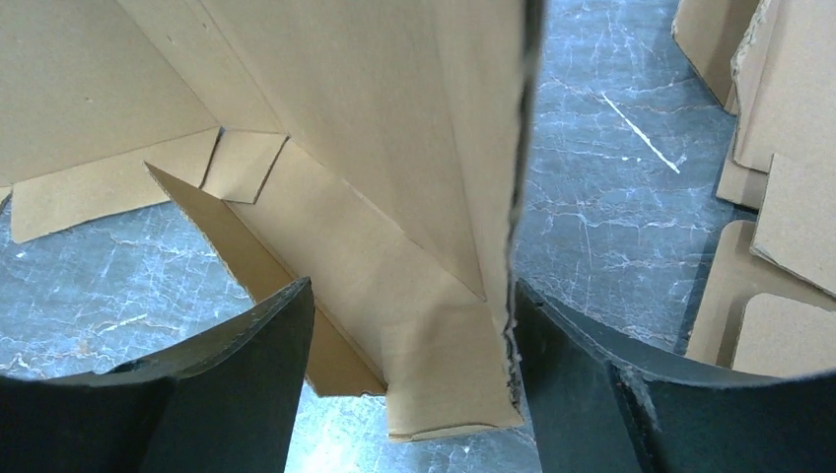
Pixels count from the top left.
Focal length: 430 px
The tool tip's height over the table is 7.6 cm.
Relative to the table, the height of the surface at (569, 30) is 0.0 cm.
